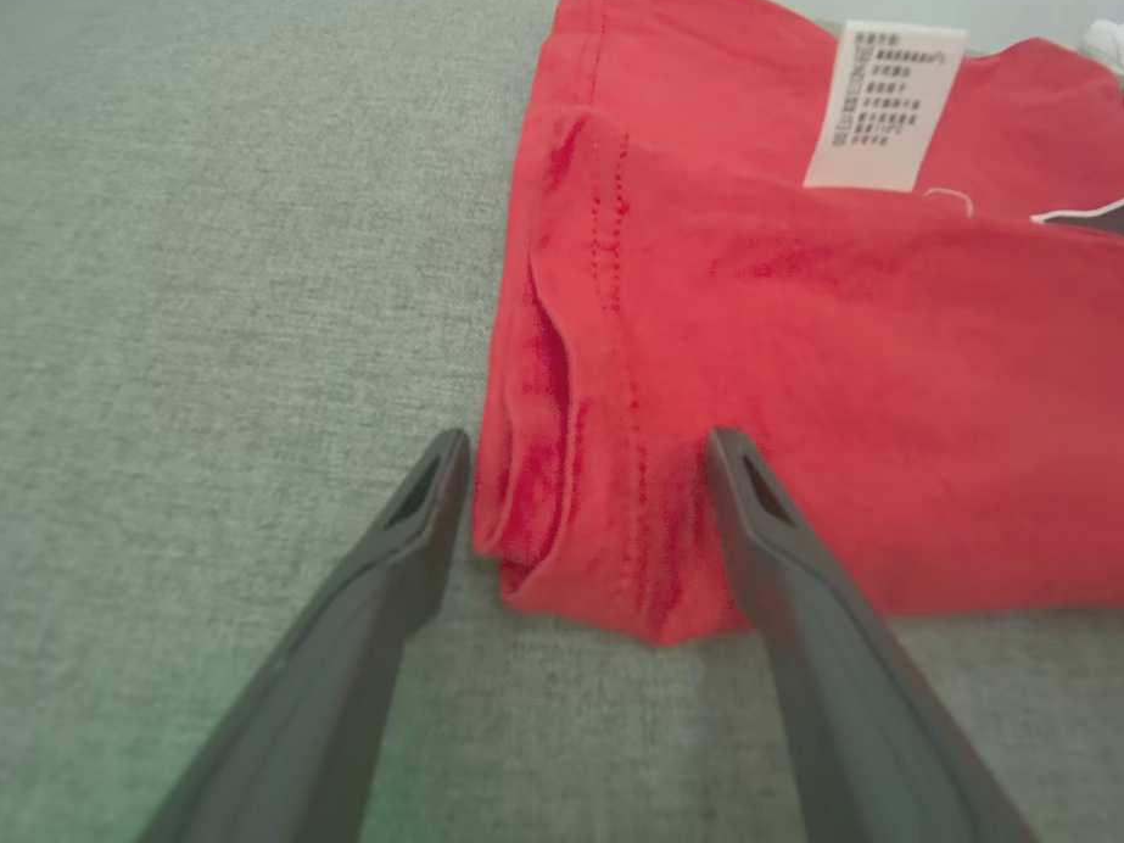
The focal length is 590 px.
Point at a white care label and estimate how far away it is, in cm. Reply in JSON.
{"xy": [883, 106], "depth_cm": 12.0}
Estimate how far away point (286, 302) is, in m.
0.116
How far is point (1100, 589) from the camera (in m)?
0.101
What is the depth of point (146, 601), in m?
0.085
